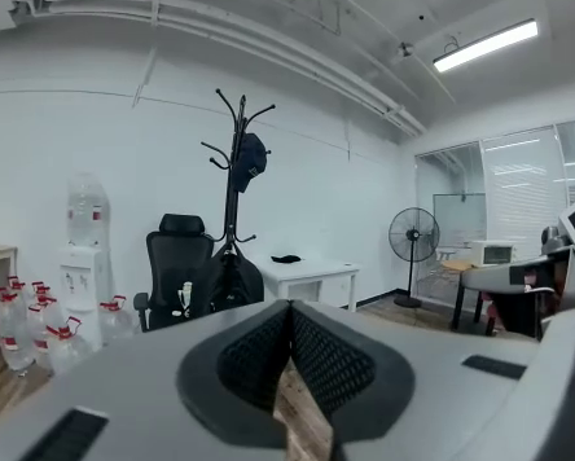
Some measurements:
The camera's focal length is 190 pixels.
Which of the two, the backpack @ column 235, row 281 or the spot at column 446, row 106, is further from the camera?
The spot at column 446, row 106 is the more distant one.

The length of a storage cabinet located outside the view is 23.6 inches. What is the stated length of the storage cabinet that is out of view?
The stated length of the storage cabinet is 23.6 inches.

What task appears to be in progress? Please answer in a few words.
No clear task is visible.

The spot at column 273, row 237 is how far from the spot at column 187, row 137? (Unit: feet)
Approximately 4.0 ft.

Between the spot at column 154, row 282 and the backpack @ column 235, row 281, what's the distance? (Unit: feet)
That's roughly 2.9 ft.

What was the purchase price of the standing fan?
The price of the standing fan cannot be determined from the photo.

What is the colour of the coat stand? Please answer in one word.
Black

Could you estimate how far the rack @ column 233, row 201 is from the camera? (Unit: feet)
Roughly 2.7 ft.

